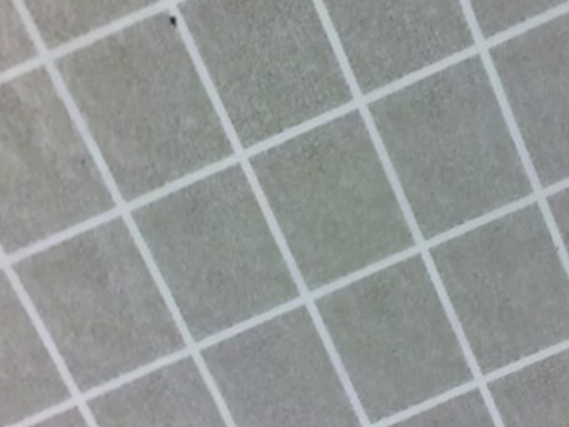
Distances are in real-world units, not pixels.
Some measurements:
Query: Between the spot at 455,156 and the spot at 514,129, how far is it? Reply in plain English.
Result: Between the spot at 514,129 and the spot at 455,156, the distance is 19 mm.
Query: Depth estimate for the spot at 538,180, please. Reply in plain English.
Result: The scene depth at the spot at 538,180 is 267 mm.
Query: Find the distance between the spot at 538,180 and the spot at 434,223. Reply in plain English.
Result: distance from the spot at 538,180 to the spot at 434,223 is roughly 33 mm
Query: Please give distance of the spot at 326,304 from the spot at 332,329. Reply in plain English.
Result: The straight-line distance between the spot at 326,304 and the spot at 332,329 is 8 mm.
